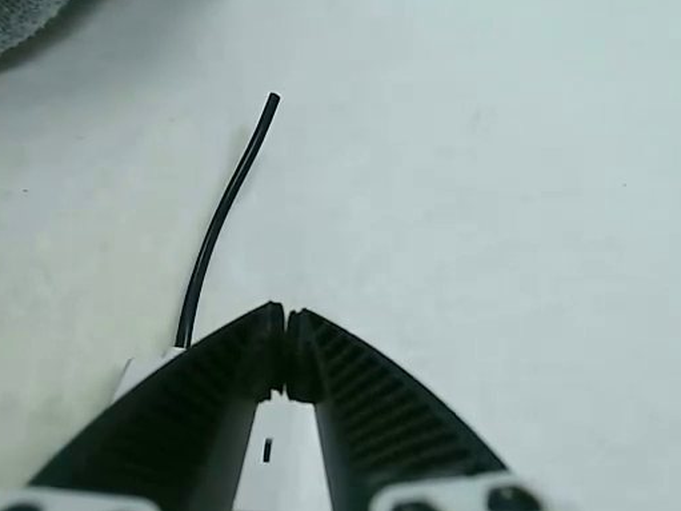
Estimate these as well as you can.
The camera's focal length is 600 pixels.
Seen from the camera, the spot at (595, 500) lies further off than the spot at (423, 450) by about 0.105m.
The spot at (239, 20) sits 0.315m from the camera.
The spot at (199, 132) has a depth from the camera of 0.267m.
The depth of the spot at (119, 163) is 0.254m.
Seen from the camera, the spot at (32, 160) lies at a depth of 0.251m.
The image puts the spot at (447, 184) at a depth of 0.262m.
A straight line from the spot at (423, 450) to the spot at (32, 160) would be 0.226m long.
